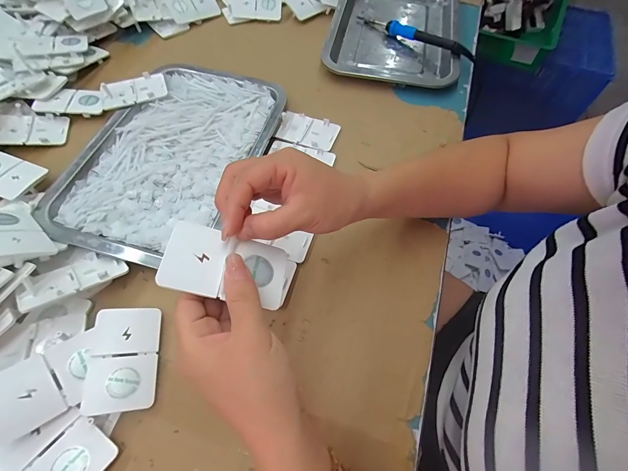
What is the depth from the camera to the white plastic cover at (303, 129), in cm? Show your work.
Opposite edges: (280, 124), (336, 138)
Actual size parallel to the image plane ≈ 7.8 cm
Size in pixels = √((336 - 280)² + (138 - 124)²) = 58 px
Focal length ≈ 310 px
Distance from the camera = focal length × actual size / size in pixels = 310 × 7.8 / 58 = 41.7 cm
